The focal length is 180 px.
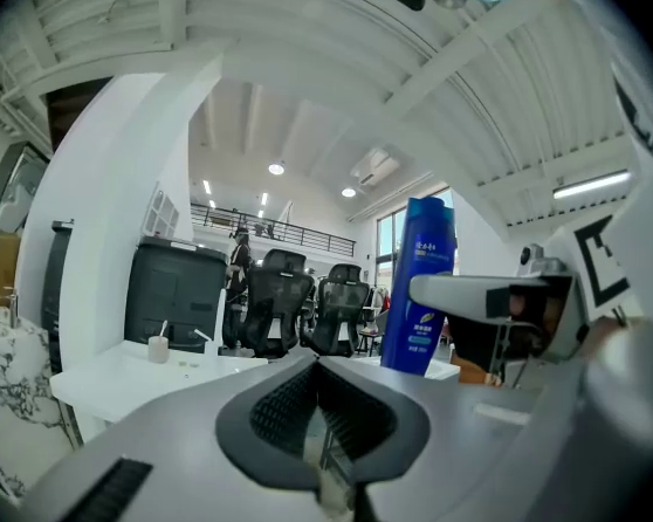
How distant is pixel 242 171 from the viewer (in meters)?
5.423

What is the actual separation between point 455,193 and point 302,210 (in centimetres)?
505.0

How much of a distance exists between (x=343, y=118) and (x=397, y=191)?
2.865 m

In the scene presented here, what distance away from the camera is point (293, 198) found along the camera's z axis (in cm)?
638.0

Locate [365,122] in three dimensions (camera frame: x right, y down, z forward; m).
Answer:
(0.364, -1.224, 1.335)

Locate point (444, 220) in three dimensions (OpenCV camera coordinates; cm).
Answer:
(10.7, -3.7, 14.5)

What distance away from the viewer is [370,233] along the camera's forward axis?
7.341m

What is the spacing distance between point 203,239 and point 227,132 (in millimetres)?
3457

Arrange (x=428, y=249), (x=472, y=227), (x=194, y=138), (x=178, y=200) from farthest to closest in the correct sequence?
(x=194, y=138) → (x=472, y=227) → (x=178, y=200) → (x=428, y=249)

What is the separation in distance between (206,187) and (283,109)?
3.657 m

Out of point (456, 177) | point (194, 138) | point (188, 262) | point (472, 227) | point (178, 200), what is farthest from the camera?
point (194, 138)

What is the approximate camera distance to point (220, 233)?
5.201 meters

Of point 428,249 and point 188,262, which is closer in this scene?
point 428,249

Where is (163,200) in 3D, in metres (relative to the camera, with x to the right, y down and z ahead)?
(-2.091, -0.819, 1.692)

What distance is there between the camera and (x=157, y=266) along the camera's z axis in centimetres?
67.5

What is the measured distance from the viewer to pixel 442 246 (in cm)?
14.3

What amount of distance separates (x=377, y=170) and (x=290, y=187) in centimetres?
313.2

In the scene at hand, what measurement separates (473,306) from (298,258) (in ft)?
4.077

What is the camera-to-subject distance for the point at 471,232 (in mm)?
3639

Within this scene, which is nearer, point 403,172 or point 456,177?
point 456,177

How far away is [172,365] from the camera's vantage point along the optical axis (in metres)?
0.492

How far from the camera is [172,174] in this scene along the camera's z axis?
1938 mm

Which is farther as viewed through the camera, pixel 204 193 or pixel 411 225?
pixel 204 193
